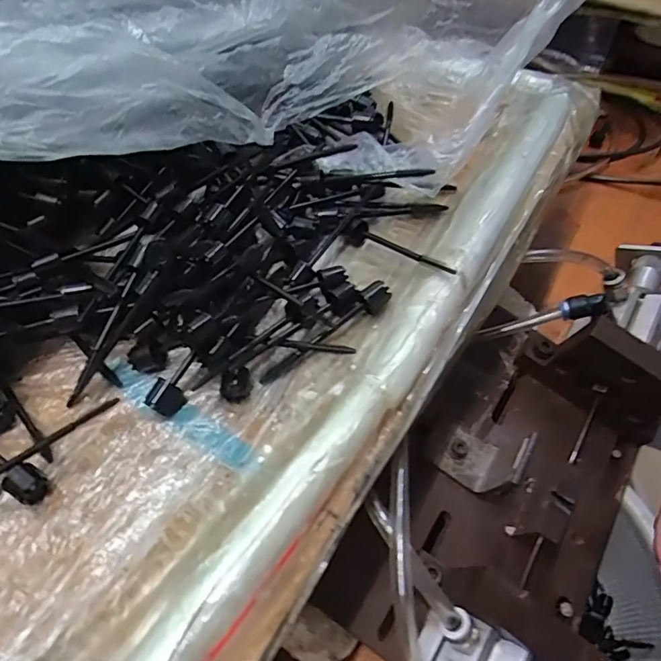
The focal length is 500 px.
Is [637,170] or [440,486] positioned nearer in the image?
[440,486]

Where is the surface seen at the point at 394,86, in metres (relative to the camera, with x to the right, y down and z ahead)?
(0.052, -0.199, 0.411)

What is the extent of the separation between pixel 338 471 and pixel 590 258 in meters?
0.230

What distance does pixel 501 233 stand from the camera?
1.011 feet

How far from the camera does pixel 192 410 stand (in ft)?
0.865

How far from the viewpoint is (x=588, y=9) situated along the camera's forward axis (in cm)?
56.2

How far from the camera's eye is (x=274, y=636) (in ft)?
0.665

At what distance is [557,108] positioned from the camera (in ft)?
1.256

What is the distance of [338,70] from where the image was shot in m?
0.364

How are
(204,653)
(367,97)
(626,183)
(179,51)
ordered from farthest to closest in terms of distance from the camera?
(626,183) > (367,97) > (179,51) > (204,653)

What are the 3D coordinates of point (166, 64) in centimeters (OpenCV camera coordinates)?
(-8.5, -13.8, 26.1)

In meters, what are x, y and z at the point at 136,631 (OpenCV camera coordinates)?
(-0.076, 0.119, 0.198)

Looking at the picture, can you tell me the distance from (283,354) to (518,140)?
0.233 m

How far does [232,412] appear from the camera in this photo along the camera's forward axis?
262 mm

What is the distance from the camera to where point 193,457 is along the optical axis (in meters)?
0.246

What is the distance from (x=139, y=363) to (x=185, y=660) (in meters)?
0.144

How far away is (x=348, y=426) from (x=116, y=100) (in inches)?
7.84

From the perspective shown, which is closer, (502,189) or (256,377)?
(256,377)

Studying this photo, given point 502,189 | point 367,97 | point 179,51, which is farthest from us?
point 367,97

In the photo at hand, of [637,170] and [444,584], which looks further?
[637,170]

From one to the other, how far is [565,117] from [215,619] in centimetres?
39.7

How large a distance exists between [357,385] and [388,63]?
26.4cm

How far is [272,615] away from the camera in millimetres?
203
